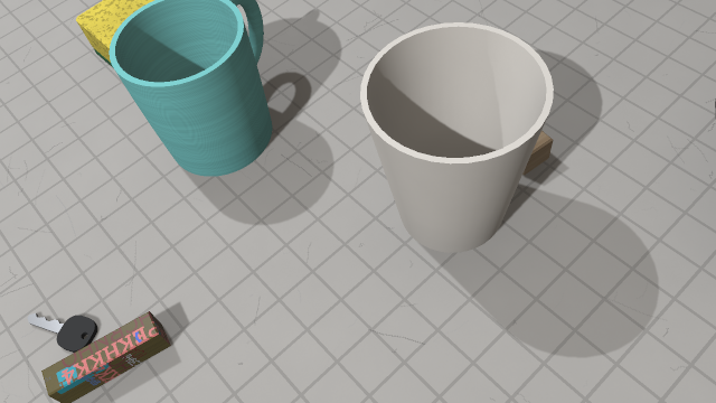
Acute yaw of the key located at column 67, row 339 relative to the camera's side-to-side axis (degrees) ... 20
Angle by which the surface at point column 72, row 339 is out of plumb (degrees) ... 90
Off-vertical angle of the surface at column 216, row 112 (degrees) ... 2
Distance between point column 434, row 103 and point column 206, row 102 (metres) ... 0.125
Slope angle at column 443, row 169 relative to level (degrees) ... 83
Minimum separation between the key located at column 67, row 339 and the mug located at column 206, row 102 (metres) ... 0.108
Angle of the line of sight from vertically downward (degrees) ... 34
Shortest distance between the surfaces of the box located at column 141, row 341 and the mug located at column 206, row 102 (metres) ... 0.099
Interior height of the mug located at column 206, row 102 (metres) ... 0.080
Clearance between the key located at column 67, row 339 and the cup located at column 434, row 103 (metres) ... 0.180
